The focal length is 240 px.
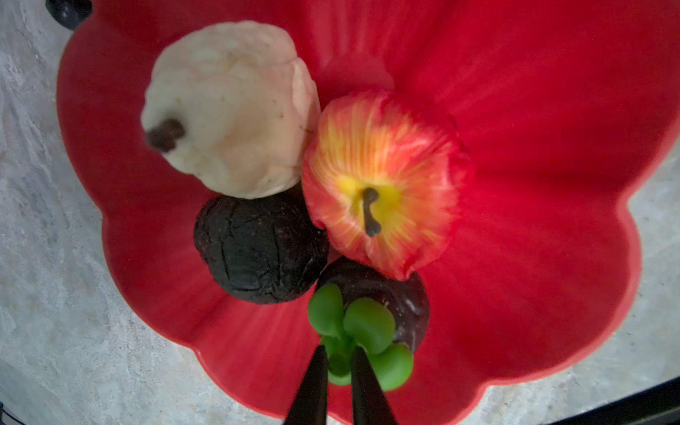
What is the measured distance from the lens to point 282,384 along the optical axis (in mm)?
151

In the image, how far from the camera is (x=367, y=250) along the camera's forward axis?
93 mm

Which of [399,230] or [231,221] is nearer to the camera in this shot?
[399,230]

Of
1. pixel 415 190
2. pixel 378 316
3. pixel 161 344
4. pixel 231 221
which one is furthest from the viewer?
pixel 161 344

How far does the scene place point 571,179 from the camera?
9.5 centimetres

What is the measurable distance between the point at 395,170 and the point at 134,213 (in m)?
0.154

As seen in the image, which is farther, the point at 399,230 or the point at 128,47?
the point at 128,47

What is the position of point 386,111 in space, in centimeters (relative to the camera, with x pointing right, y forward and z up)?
(1.4, 7.6, 2.9)

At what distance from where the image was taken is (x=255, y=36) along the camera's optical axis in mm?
83

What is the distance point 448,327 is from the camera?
135 millimetres

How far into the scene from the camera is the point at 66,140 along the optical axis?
0.121m

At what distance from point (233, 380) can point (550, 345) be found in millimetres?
169

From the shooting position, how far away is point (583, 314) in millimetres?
97

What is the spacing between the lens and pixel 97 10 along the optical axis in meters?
0.101

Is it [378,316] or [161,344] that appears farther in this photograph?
[161,344]

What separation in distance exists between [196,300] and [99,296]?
17.0 centimetres

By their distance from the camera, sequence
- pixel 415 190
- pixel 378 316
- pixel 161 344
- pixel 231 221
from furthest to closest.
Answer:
pixel 161 344, pixel 231 221, pixel 378 316, pixel 415 190

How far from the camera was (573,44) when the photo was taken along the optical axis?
0.280 feet

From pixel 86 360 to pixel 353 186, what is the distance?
0.397m

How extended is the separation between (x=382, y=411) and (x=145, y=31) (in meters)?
0.169

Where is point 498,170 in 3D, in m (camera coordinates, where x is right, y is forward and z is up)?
(0.076, 0.118, 0.019)

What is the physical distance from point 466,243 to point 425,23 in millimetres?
104

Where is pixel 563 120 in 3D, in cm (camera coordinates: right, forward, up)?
(8.6, 9.5, 3.3)
